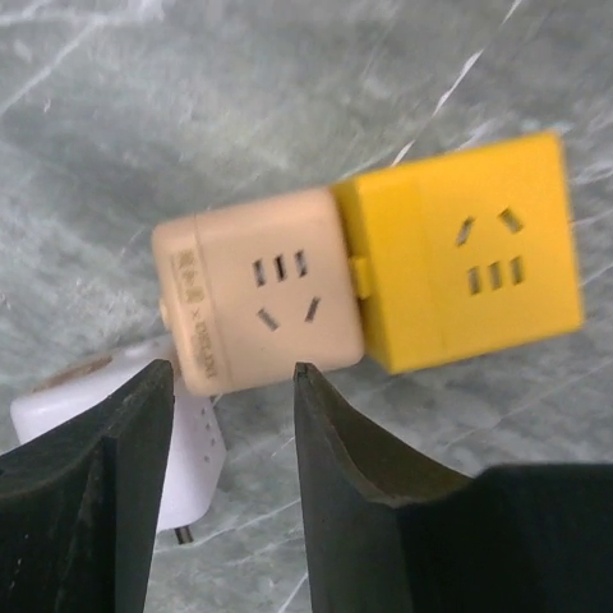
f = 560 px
Camera's view: is leftward or rightward the way to push the beige cube plug adapter near (258, 303) so it ends up touching the white power strip near (92, 379)?
=> leftward
From the camera's spot, on which side of the beige cube plug adapter near (258, 303) should I tell someone to look for the yellow cube socket near (457, 220), left or right?
=> right
To set a cup down right next to the yellow cube socket near (457, 220), which side of the image should it go on, left or right?
=> right
